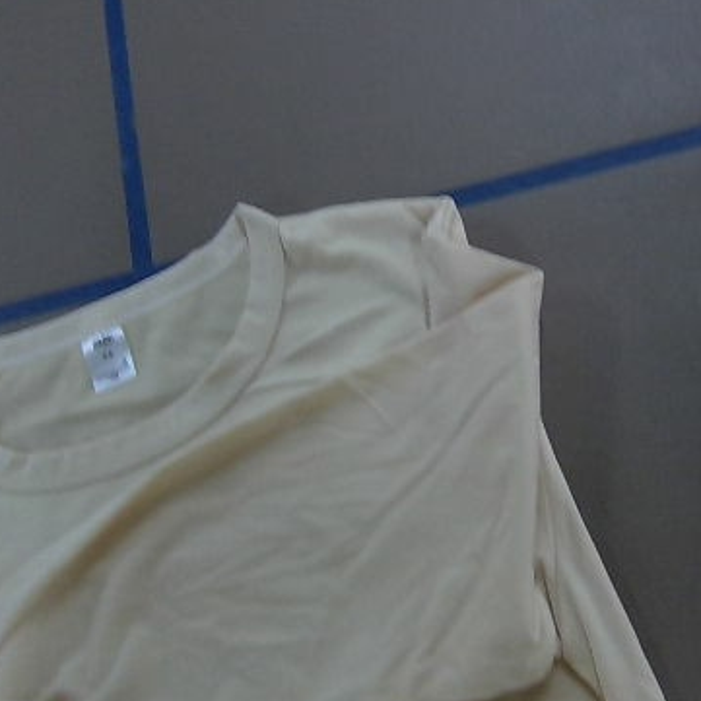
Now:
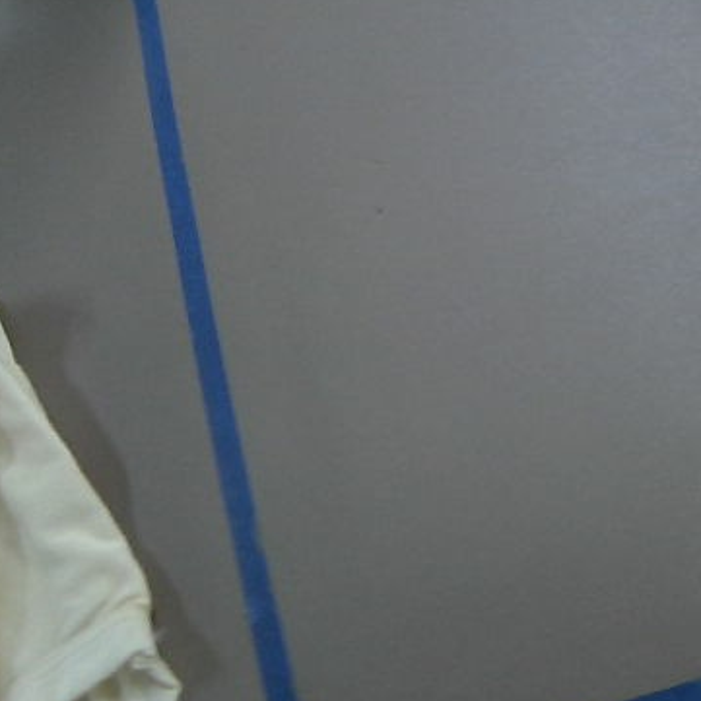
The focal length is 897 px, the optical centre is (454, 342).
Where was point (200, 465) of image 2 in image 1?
[102, 84]
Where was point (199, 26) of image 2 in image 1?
out of view
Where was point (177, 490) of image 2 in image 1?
[85, 99]
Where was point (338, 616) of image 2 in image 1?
[181, 173]
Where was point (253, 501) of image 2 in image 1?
[134, 107]
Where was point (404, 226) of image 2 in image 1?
out of view
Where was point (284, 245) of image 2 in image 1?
out of view
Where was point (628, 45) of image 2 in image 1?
out of view
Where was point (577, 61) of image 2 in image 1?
out of view
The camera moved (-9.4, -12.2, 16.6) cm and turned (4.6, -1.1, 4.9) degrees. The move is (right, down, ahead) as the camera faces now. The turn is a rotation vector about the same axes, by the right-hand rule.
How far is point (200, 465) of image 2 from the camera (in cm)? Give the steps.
In image 1: (102, 84)
Lens distortion: small
Corrected for the turn = (102, 84) rotated by (-4.6, 1.1, -4.9) degrees = (111, 191)
Shift in y = 191 - 465 = -274 px
Pixels from centre = 191 - 342 = -151 px
Depth = (focal length · move down - pixels from centre · move ahead) / shift = (897 · (-12.2) - (-151) · 16.6) / (-274) = (-10943.4 - (-2506.6)) / (-274) = -8436.8 / (-274) = 30.8 cm
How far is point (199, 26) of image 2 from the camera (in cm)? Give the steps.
In image 1: out of view, so can't triangulate
Depth by eye ≈ 37.9 cm
